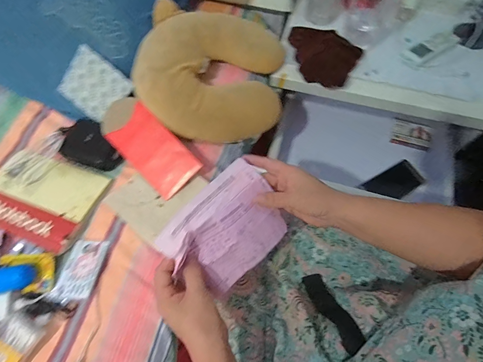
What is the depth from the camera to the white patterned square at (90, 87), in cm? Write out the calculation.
Edges: (77, 48), (130, 93)
True size across the view ≈ 12.7 cm
Size in pixels = √((130 - 77)² + (93 - 48)²) = 70 px
Focal length ≈ 290 px
Depth = focal length × true size / size in pixels = 290 × 12.7 / 70 = 52.6 cm
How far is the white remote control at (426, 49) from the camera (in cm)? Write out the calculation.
Edges: (406, 62), (454, 35)
True size across the view ≈ 11.2 cm
Size in pixels = √((454 - 406)² + (62 - 35)²) = 55 px
Depth = focal length × true size / size in pixels = 290 × 11.2 / 55 = 59.1 cm
